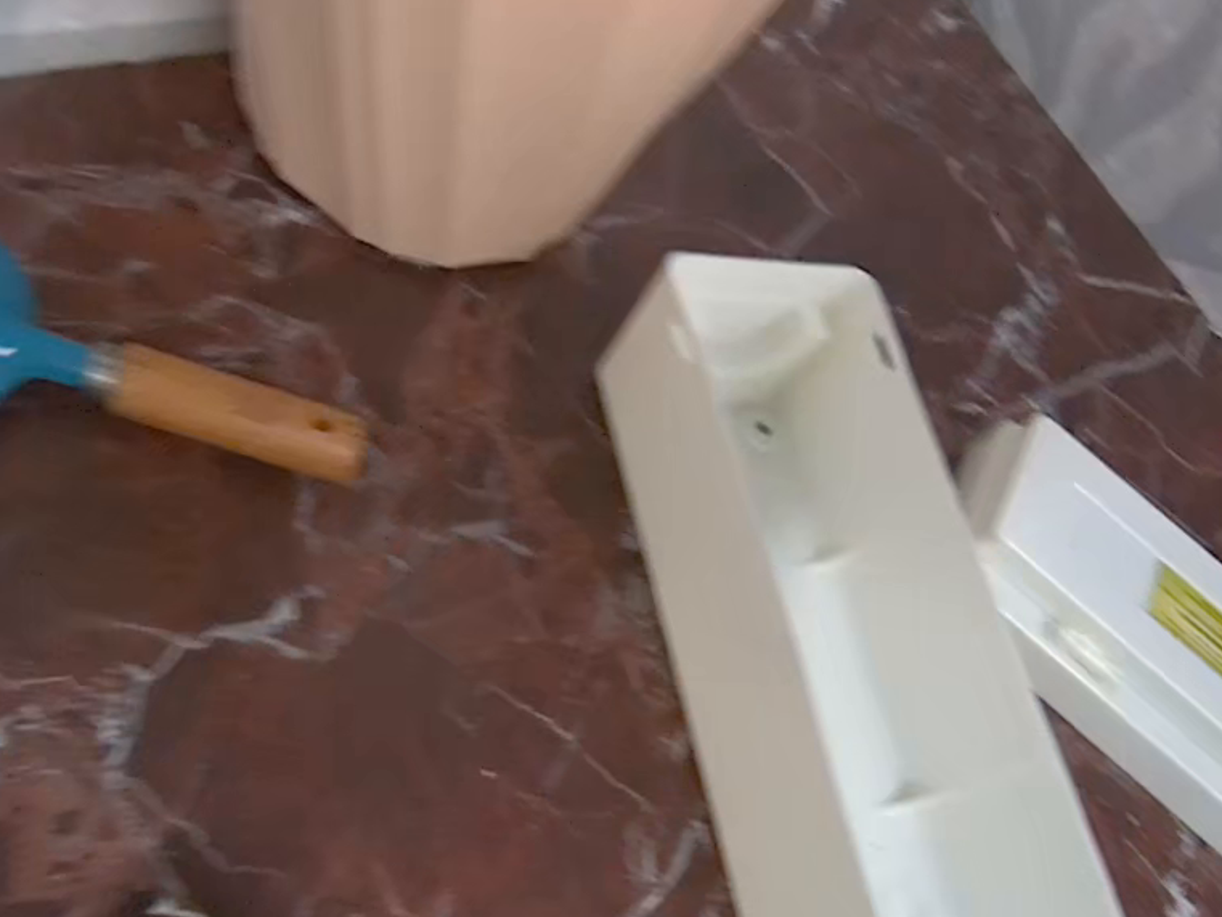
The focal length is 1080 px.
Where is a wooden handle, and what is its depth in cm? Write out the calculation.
Pixel: (227, 410)
Opposite edges: (115, 376), (364, 455)
Apparent size = sqrt((364 - 115)^2 + (455 - 376)^2) = 261 px
True size: about 8.0 cm
Depth = focal length * true size / apparent size = 1080 * 8.0 / 261 = 33.1 cm
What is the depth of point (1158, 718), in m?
0.415
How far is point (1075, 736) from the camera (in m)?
0.426
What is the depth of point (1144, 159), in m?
0.671
